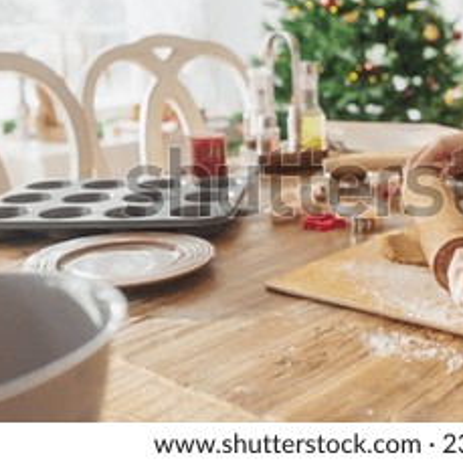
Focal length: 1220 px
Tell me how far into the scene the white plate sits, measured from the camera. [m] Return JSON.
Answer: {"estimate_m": 1.51}
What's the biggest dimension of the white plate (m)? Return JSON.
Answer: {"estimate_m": 0.23}
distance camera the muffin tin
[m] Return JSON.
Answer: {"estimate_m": 1.63}
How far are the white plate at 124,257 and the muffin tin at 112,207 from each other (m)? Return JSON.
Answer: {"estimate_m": 0.14}
